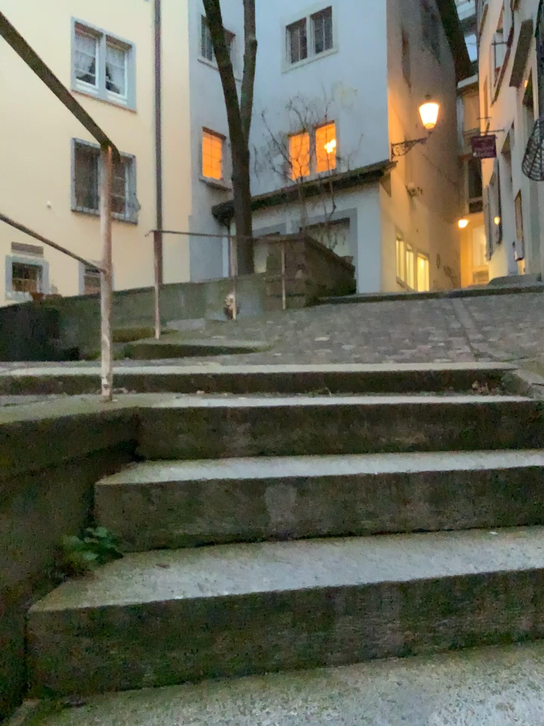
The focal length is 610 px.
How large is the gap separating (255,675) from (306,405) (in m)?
0.90

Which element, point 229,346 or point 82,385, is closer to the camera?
point 82,385

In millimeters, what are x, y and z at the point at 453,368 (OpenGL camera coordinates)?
(816, -61, -2709)

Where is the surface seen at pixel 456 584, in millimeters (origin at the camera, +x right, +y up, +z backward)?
(421, -520, -1377)

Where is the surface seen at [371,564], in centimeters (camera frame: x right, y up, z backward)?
(23, -48, -140)

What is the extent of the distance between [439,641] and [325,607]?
28 centimetres

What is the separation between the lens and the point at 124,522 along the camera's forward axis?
1.53 metres

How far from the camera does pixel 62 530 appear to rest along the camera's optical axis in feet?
4.53

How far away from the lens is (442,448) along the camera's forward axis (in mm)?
1972

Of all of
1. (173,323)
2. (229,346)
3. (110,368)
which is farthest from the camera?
(173,323)

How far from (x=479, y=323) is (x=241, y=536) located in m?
2.89

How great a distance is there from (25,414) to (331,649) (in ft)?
3.12

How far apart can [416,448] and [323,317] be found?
2688 millimetres

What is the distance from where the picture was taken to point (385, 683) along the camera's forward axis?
1.22 metres

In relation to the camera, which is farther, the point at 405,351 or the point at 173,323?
the point at 173,323

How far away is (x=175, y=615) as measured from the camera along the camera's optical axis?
123 centimetres

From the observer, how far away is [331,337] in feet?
12.8

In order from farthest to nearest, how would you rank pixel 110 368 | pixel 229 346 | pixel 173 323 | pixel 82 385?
pixel 173 323, pixel 229 346, pixel 110 368, pixel 82 385

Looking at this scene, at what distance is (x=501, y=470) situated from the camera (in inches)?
71.3

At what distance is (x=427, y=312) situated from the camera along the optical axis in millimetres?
4520

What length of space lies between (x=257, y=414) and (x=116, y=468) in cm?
53

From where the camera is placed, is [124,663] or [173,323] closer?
[124,663]

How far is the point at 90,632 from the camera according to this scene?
1.20 meters
